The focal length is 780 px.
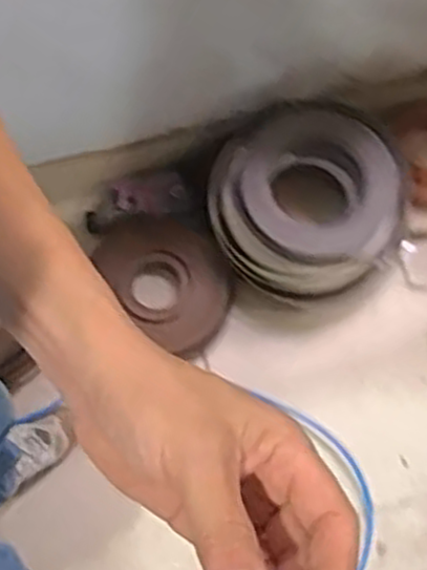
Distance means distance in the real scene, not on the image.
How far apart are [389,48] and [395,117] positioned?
294 mm

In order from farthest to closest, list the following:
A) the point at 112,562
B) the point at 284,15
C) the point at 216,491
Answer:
1. the point at 112,562
2. the point at 284,15
3. the point at 216,491

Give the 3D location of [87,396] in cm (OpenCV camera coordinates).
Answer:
(-5.6, 5.0, 34.6)

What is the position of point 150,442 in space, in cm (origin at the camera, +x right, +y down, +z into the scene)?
(-2.6, 6.4, 31.8)

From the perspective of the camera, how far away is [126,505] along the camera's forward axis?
139.6 centimetres

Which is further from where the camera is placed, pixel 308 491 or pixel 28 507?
pixel 28 507

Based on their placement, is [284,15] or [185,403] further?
[284,15]

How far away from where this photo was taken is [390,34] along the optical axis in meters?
1.261

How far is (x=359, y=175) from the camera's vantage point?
1402 millimetres

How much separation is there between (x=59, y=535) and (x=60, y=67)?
2.615 feet

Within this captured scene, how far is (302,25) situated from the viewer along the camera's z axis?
119.3 cm

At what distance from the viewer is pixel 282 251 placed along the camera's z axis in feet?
4.482

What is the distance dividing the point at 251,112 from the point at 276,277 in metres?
0.304

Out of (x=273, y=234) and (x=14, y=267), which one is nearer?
(x=14, y=267)

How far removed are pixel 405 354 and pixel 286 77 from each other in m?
0.575

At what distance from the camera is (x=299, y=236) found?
53.74 inches

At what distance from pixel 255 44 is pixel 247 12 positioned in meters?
0.078

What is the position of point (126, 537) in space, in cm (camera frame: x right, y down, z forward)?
(-15.4, 44.6, 137.1)

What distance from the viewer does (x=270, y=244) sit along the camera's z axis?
1.367m

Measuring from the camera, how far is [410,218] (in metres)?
1.562

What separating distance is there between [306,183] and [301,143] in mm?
161

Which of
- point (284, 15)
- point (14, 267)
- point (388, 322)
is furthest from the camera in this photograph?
point (388, 322)

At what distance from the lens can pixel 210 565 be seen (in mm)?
301
